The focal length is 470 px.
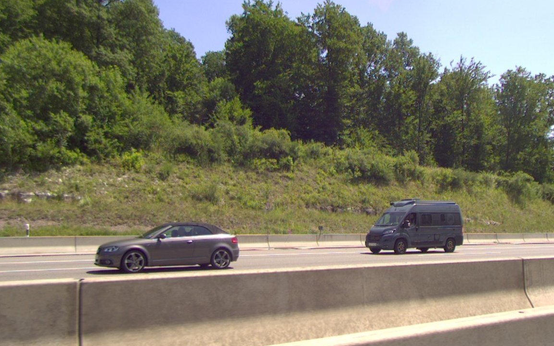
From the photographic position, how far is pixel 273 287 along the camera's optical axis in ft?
16.0

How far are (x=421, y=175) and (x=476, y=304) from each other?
145ft

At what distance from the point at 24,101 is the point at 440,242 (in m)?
26.5

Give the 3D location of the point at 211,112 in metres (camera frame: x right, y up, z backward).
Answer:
(-7.32, 6.53, -54.55)

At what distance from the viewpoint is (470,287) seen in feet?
20.5

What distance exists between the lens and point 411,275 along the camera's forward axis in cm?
576

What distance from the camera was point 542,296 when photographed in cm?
687

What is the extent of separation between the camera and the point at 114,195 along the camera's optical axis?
30.4 metres

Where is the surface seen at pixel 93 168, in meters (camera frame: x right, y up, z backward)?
(-12.32, 0.23, -32.56)

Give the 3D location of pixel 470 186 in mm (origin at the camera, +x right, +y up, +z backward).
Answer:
(20936, -1404, -50231)

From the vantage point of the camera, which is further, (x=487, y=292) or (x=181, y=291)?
(x=487, y=292)

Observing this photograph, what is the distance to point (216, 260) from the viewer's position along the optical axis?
47.4 ft

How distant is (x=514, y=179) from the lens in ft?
172

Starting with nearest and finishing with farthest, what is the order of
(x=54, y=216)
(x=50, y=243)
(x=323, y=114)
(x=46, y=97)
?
(x=50, y=243)
(x=54, y=216)
(x=46, y=97)
(x=323, y=114)

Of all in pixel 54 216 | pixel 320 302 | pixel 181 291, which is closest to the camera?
pixel 181 291

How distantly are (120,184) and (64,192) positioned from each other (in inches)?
139

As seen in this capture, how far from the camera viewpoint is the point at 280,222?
111 ft

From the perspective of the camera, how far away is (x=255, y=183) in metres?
37.8

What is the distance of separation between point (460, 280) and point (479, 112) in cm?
7309

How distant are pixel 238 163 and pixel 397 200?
47.2 feet

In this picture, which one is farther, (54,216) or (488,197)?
(488,197)

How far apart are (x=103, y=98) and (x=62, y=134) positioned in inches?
162
